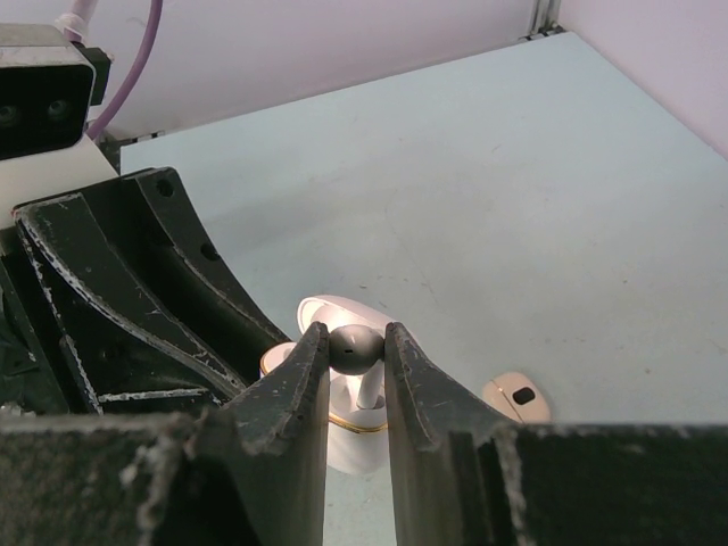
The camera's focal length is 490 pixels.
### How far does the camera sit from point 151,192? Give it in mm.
about 199 millimeters

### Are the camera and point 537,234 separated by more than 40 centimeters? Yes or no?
yes

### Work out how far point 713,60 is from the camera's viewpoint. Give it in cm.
about 56.6 centimeters

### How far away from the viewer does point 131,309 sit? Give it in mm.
about 173 millimeters

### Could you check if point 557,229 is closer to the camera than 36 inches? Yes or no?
yes

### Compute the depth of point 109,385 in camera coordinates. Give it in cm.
about 18.7 centimeters

